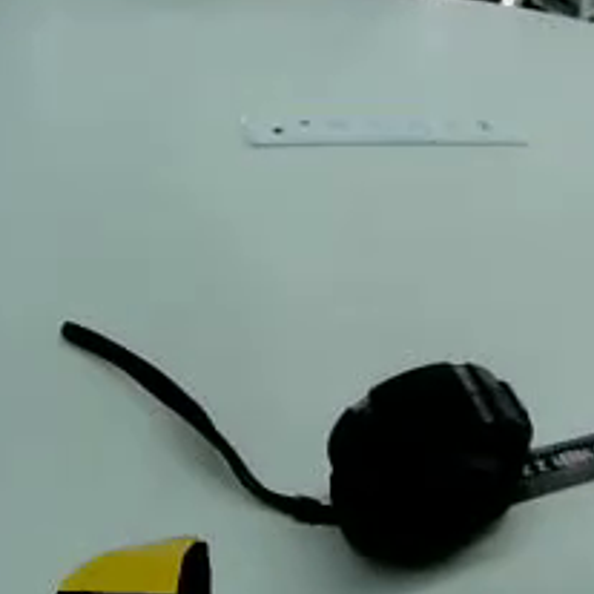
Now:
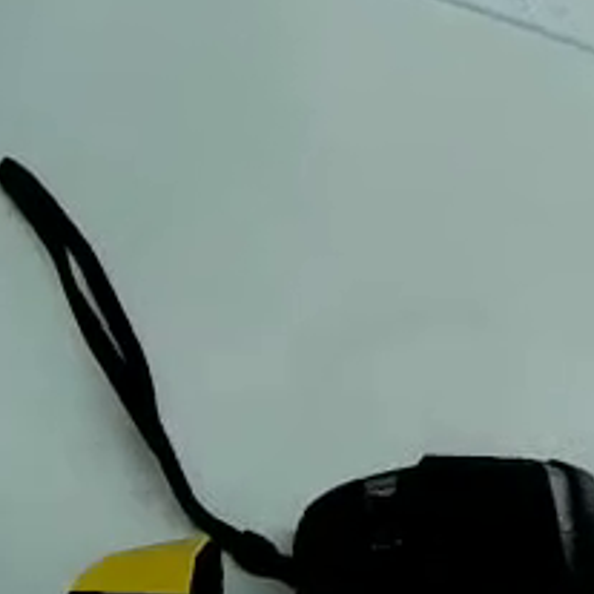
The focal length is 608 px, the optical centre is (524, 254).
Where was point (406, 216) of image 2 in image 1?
[370, 292]
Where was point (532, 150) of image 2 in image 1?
[446, 226]
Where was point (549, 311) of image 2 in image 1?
[490, 324]
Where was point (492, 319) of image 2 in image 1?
[450, 339]
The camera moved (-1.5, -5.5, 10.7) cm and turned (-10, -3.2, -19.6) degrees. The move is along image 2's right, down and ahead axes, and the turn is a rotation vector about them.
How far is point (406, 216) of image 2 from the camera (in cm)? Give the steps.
In image 1: (370, 292)
Lens distortion: small
With the camera's turn undone = (370, 292) rotated by (10, 3.2, 19.6) degrees = (418, 139)
Disparity in y = 139 - 216 = -77 px
Pixels from centre = 139 - 254 = -115 px
Depth = (focal length * move down - pixels from centre * move ahead) / disparity = (608 * (-5.5) - (-115) * 10.7) / (-77) = (-3344 - (-1230.5)) / (-77) = -2113.5 / (-77) = 27.4 cm
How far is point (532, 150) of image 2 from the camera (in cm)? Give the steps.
In image 1: (446, 226)
Lens distortion: small
With the camera's turn undone = (446, 226) rotated by (10, 3.2, 19.6) degrees = (511, 101)
Disparity in y = 101 - 150 = -49 px
Pixels from centre = 101 - 254 = -153 px
Depth = (focal length * move down - pixels from centre * move ahead) / disparity = (608 * (-5.5) - (-153) * 10.7) / (-49) = (-3344 - (-1637.1)) / (-49) = -1706.9 / (-49) = 34.8 cm
